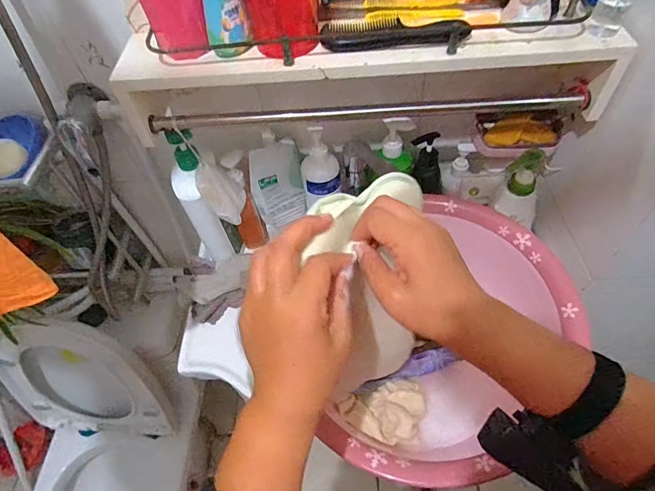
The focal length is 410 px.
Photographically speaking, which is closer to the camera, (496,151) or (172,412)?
(496,151)

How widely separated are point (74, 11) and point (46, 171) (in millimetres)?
250

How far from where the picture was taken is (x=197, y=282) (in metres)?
0.72

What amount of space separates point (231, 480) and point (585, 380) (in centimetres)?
25.6

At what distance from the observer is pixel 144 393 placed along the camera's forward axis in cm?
91.8

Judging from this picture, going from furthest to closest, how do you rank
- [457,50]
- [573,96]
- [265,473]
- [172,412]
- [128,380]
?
1. [172,412]
2. [128,380]
3. [573,96]
4. [457,50]
5. [265,473]

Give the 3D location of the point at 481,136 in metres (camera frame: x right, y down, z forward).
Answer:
(0.235, -0.167, 0.633)

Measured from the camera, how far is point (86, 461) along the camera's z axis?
42.95 inches

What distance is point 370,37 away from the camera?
50.2cm

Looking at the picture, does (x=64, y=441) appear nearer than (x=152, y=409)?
No

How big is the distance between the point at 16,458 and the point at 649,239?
68.73 inches

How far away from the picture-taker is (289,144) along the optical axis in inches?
27.08

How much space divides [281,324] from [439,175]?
527 millimetres

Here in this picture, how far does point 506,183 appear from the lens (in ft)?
2.02

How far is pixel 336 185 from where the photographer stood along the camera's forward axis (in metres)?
0.71

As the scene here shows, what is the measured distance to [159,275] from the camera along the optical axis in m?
0.96

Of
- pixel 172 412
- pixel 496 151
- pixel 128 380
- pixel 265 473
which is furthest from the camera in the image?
pixel 172 412

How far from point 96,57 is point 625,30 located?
684mm

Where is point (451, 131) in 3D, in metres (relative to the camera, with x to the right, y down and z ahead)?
(0.233, -0.214, 0.779)

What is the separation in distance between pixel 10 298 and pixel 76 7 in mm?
415

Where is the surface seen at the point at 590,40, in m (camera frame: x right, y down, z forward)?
(0.304, -0.238, 0.479)

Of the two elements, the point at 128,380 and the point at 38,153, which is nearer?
the point at 38,153

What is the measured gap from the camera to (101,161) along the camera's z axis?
70.3 cm
